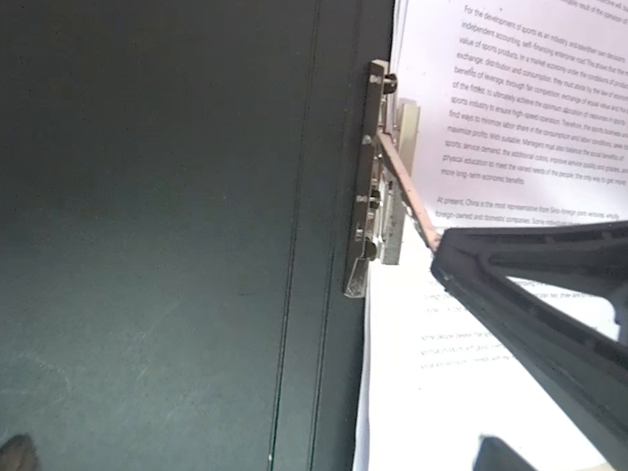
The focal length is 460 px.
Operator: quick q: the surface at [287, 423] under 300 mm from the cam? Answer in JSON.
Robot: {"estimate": true}
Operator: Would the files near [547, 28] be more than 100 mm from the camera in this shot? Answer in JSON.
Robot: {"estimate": true}
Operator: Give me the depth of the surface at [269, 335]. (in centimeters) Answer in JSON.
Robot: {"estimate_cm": 19.7}
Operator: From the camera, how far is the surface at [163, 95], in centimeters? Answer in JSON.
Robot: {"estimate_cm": 15.7}
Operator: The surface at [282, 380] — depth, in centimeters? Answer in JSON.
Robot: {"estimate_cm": 20.4}
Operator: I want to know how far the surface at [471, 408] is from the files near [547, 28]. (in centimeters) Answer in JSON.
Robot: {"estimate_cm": 19.0}
